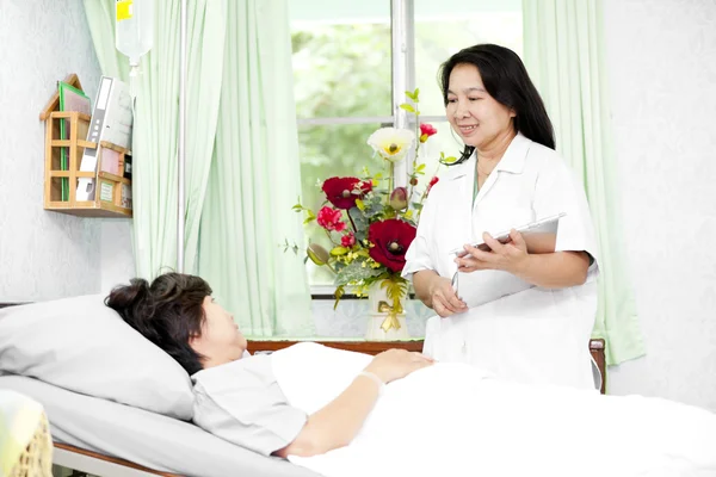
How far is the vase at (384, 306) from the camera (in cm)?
271.7
